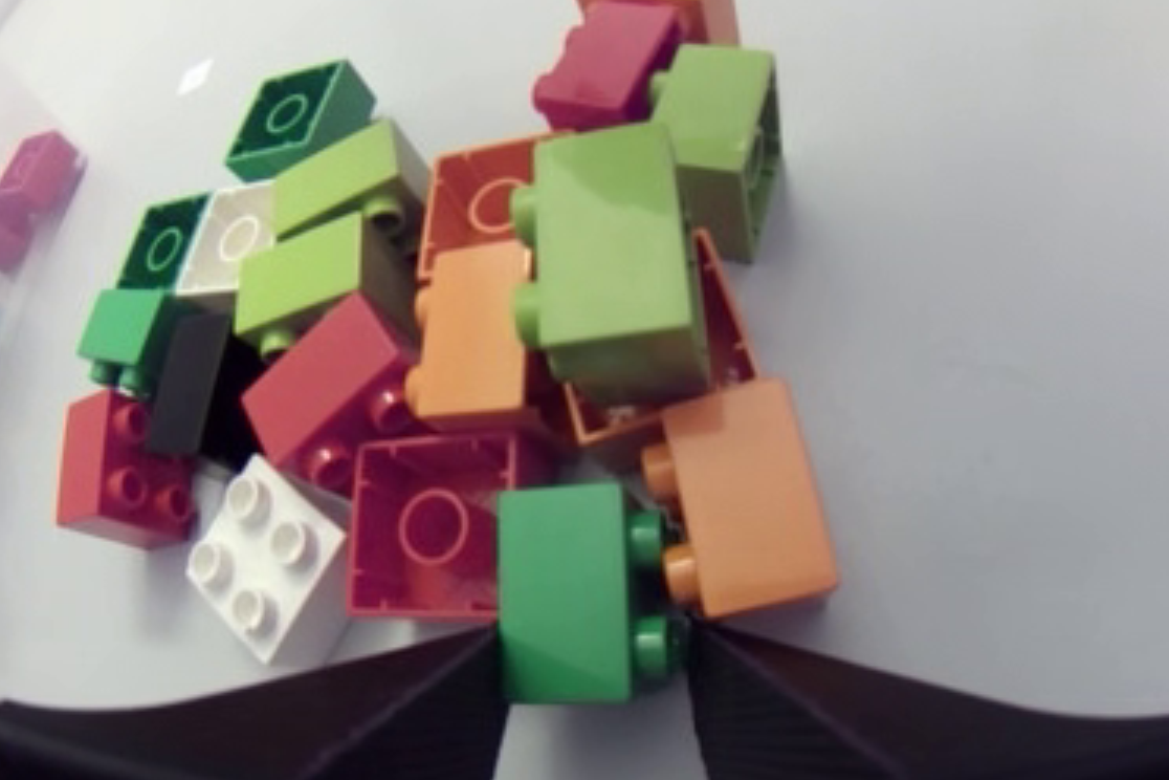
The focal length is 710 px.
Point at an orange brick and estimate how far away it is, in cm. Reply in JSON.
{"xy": [749, 561], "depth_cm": 9.4}
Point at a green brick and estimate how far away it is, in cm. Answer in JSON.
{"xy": [714, 111], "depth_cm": 11.7}
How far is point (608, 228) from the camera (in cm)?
8.7
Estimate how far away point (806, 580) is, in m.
0.091
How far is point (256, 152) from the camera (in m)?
0.159
